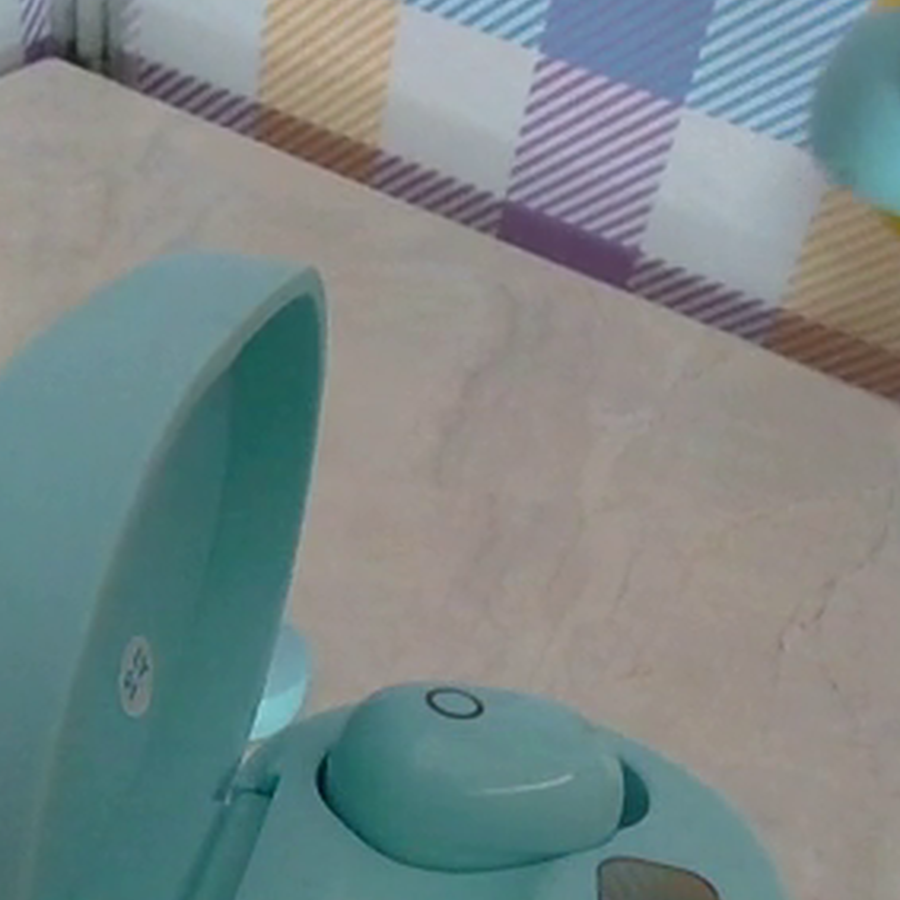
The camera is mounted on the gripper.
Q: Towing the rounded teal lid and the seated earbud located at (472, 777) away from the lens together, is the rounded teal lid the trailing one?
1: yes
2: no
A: 1
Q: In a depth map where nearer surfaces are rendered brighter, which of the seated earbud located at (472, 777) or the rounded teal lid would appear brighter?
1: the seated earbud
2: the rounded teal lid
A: 2
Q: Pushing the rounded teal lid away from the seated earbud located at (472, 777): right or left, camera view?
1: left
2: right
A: 1
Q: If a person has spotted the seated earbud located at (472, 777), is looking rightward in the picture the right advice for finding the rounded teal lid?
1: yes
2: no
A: 2
